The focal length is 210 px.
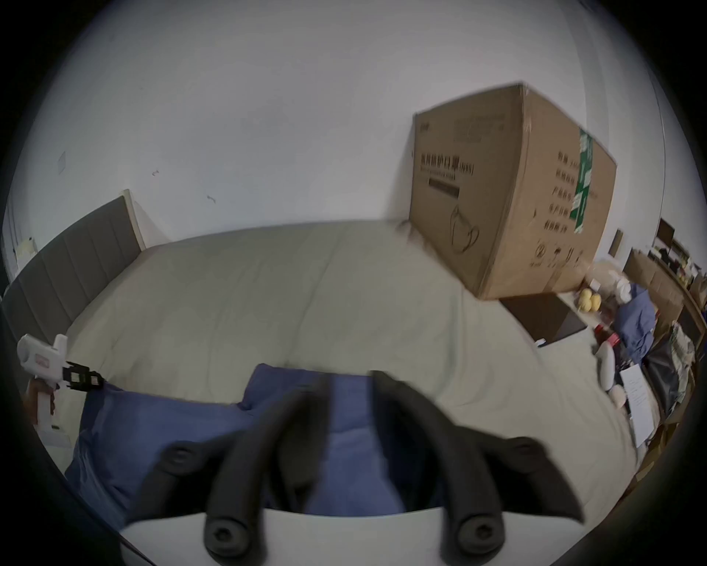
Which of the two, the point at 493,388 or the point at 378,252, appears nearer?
the point at 493,388

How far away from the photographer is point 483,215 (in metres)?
0.400

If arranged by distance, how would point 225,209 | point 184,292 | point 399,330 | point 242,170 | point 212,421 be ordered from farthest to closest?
point 225,209 > point 242,170 > point 184,292 > point 399,330 > point 212,421

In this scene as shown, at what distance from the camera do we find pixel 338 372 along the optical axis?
0.295m

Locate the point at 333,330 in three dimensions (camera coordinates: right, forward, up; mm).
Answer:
(-35, 367, -83)

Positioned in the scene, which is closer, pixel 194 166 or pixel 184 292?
pixel 184 292

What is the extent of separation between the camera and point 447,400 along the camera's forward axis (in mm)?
249

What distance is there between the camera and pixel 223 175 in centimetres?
74.0

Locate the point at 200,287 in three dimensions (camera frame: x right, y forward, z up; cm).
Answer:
(-41.8, 47.4, -1.1)

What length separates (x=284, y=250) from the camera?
646 millimetres

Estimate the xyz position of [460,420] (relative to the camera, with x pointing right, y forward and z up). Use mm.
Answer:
(145, 221, -186)

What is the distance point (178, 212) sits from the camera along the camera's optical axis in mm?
785

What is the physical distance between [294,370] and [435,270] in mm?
438

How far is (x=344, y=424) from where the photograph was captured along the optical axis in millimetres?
221

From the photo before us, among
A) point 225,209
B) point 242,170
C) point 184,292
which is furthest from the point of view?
point 225,209

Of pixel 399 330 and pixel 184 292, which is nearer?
pixel 399 330

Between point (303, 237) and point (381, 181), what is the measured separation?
42.2 cm

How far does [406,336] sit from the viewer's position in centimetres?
35.4

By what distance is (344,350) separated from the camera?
33.0 cm

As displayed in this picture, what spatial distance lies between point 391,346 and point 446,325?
12.1 centimetres

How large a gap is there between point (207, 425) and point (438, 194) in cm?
80.0

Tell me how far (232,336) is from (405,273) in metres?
0.423

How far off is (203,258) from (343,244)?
0.509 m
